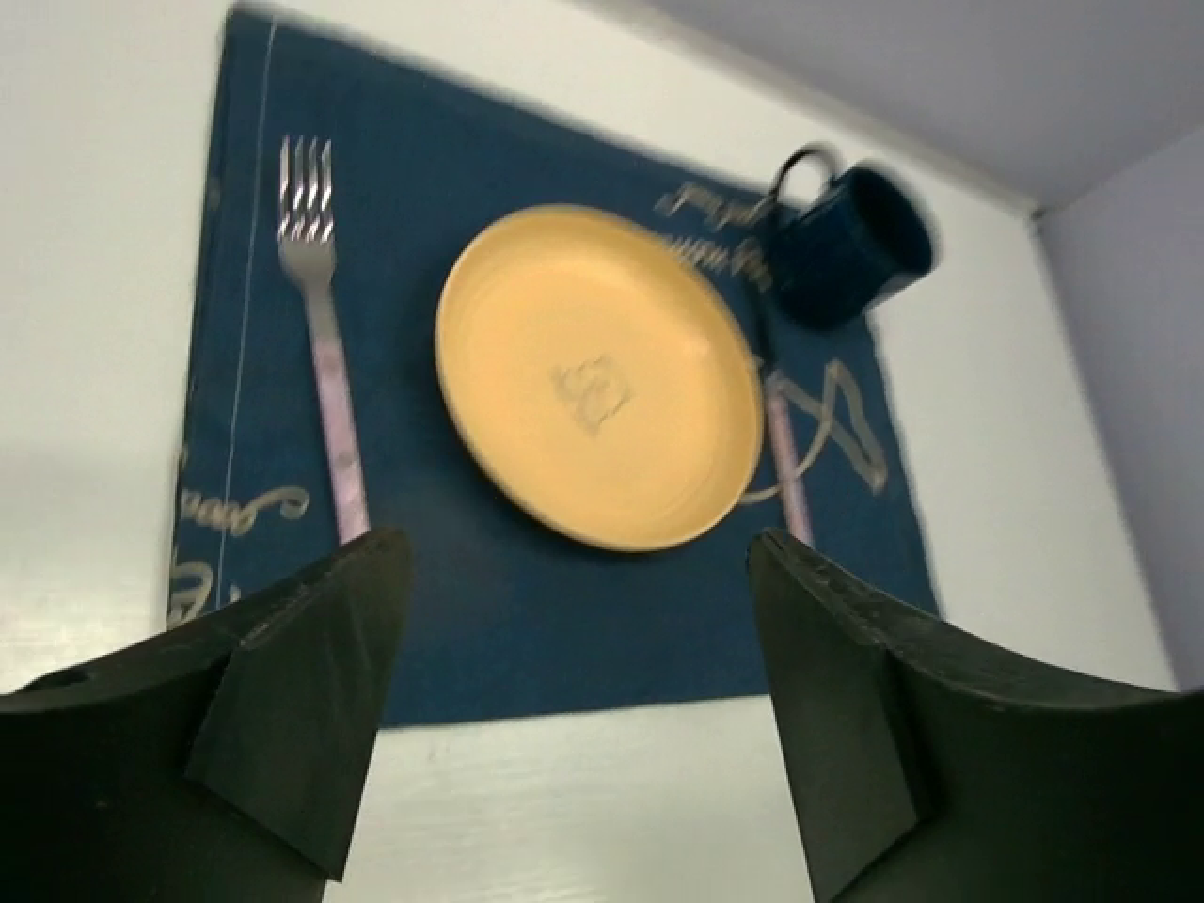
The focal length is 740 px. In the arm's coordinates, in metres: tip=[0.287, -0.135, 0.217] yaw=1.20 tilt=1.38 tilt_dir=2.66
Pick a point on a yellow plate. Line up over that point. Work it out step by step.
Yellow plate: at (599, 384)
Spot straight below the gripper: (352, 687)
Gap right in the picture ~ 0.108 m
Gap up in the picture ~ 0.172 m
Picture right, in the arm's axes = (cos(yaw), sin(yaw)) = (cos(1.20), sin(1.20)) = (0.362, 0.932)
Picture up, in the arm's axes = (-sin(yaw), cos(yaw)) = (-0.932, 0.362)
Move = gap right * picture right + gap up * picture up = 0.108 * (0.362, 0.932) + 0.172 * (-0.932, 0.362) = (-0.121, 0.163) m
Goal = tip + move = (0.287, -0.135) + (-0.121, 0.163) = (0.166, 0.028) m
Distance to move = sqrt((-0.121)**2 + 0.163**2) = 0.203 m
Lined up before the move (within 0.02 m)? 0.203 >= 0.02, so no
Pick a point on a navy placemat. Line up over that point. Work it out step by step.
Navy placemat: at (533, 621)
Spot straight below the gripper: (352, 687)
Gap right in the picture ~ 0.080 m
Gap up in the picture ~ 0.037 m
Picture right, in the arm's axes = (cos(yaw), sin(yaw)) = (cos(1.20), sin(1.20)) = (0.362, 0.932)
Picture up, in the arm's axes = (-sin(yaw), cos(yaw)) = (-0.932, 0.362)
Move = gap right * picture right + gap up * picture up = 0.080 * (0.362, 0.932) + 0.037 * (-0.932, 0.362) = (-0.006, 0.088) m
Goal = tip + move = (0.287, -0.135) + (-0.006, 0.088) = (0.281, -0.047) m
Distance to move = sqrt((-0.006)**2 + 0.088**2) = 0.088 m
Lined up before the move (within 0.02 m)? 0.088 >= 0.02, so no
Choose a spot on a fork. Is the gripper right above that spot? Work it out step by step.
Fork: at (307, 189)
Spot straight below the gripper: (352, 687)
Gap right in the picture ~ -0.061 m
Gap up in the picture ~ 0.233 m
Picture right, in the arm's axes = (cos(yaw), sin(yaw)) = (cos(1.20), sin(1.20)) = (0.362, 0.932)
Picture up, in the arm's axes = (-sin(yaw), cos(yaw)) = (-0.932, 0.362)
Move = gap right * picture right + gap up * picture up = -0.061 * (0.362, 0.932) + 0.233 * (-0.932, 0.362) = (-0.239, 0.027) m
Goal = tip + move = (0.287, -0.135) + (-0.239, 0.027) = (0.048, -0.108) m
Distance to move = sqrt((-0.239)**2 + 0.027**2) = 0.241 m
Lined up (within 0.02 m)? 0.241 >= 0.02, so no
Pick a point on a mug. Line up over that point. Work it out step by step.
Mug: at (855, 249)
Spot straight below the gripper: (352, 687)
Gap right in the picture ~ 0.255 m
Gap up in the picture ~ 0.280 m
Picture right, in the arm's axes = (cos(yaw), sin(yaw)) = (cos(1.20), sin(1.20)) = (0.362, 0.932)
Picture up, in the arm's axes = (-sin(yaw), cos(yaw)) = (-0.932, 0.362)
Move = gap right * picture right + gap up * picture up = 0.255 * (0.362, 0.932) + 0.280 * (-0.932, 0.362) = (-0.169, 0.339) m
Goal = tip + move = (0.287, -0.135) + (-0.169, 0.339) = (0.118, 0.204) m
Distance to move = sqrt((-0.169)**2 + 0.339**2) = 0.379 m
Lined up before the move (within 0.02 m)? 0.379 >= 0.02, so no
